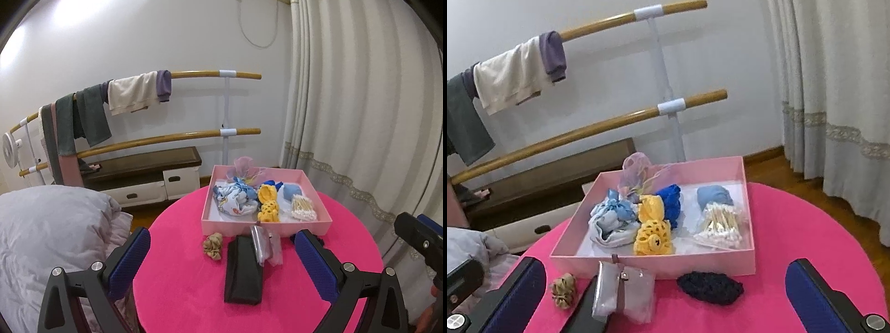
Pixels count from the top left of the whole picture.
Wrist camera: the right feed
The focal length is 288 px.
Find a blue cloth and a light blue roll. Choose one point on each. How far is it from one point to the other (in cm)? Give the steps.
Blue cloth: pixel (672, 200), depth ≈ 44.4 cm
Light blue roll: pixel (714, 196), depth ≈ 45.0 cm
Gap in the image plane ≈ 6.7 cm
Depth gap = 45.0 − 44.4 = 0.6 cm
Straight-line distance = √(gap in the image plane² + depth gap²) = √(6.7² + 0.6²) = 6.7 cm
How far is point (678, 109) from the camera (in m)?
1.35
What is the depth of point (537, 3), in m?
1.24
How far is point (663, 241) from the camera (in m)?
0.40
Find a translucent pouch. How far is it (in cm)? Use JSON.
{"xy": [626, 295], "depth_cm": 31.6}
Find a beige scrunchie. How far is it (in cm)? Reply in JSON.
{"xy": [564, 291], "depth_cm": 35.5}
